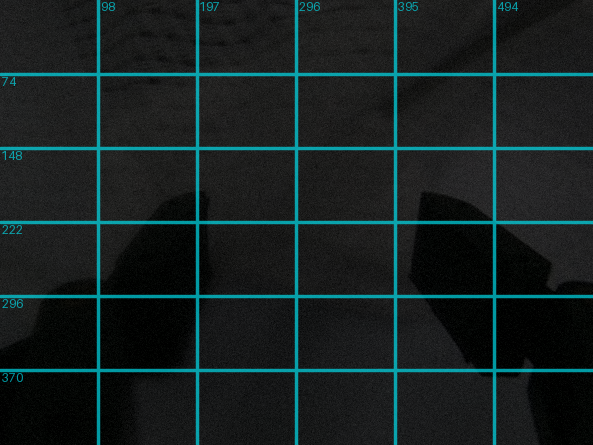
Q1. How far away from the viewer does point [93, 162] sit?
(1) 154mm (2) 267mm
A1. 1

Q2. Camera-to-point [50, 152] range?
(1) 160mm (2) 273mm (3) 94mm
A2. 1

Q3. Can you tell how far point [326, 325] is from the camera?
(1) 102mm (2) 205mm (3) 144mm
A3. 3

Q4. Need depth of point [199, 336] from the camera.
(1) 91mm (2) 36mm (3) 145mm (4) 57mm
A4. 3

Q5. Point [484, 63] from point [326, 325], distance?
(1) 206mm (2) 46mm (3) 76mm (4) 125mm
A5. 4

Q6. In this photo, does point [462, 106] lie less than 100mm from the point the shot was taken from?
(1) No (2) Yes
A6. 1

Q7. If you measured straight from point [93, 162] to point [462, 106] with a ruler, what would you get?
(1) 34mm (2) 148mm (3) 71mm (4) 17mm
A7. 2

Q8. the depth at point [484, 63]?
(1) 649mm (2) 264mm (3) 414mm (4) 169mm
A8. 4

